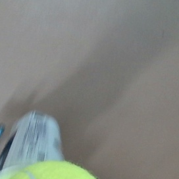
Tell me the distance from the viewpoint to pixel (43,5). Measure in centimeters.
about 37.0 centimetres
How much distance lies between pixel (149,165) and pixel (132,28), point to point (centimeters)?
about 22.7 centimetres
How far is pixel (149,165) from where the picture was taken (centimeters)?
about 43.4 centimetres
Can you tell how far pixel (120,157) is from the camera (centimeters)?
about 42.3 centimetres
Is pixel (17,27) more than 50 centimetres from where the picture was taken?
no
